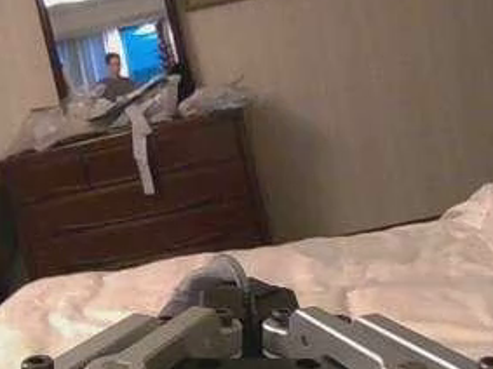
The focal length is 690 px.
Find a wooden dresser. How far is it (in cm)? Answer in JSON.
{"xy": [86, 216], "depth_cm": 319.9}
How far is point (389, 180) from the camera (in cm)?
355.7
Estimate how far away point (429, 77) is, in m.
3.48
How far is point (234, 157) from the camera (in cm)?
310.5
